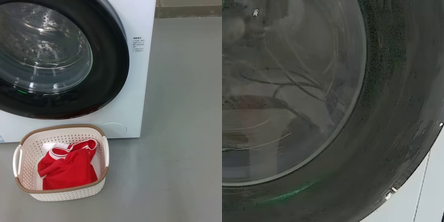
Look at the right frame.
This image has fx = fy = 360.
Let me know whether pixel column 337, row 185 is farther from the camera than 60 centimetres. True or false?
False

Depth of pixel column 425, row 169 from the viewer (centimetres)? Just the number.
48.8

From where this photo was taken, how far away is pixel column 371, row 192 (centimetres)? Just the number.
42.9

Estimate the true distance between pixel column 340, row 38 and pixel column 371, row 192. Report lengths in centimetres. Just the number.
16.8

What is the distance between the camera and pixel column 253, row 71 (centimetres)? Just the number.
39.7

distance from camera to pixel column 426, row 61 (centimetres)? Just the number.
38.5

